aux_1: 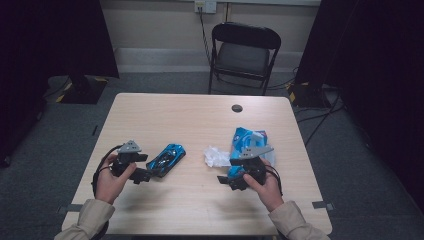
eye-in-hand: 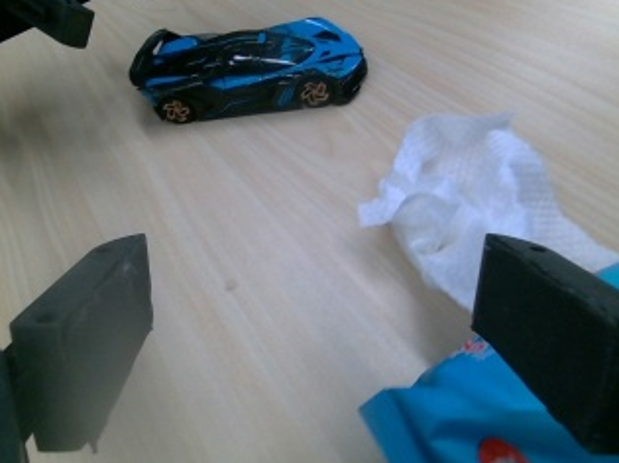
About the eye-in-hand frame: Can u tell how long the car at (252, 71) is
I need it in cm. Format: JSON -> {"value_cm": 14.9}
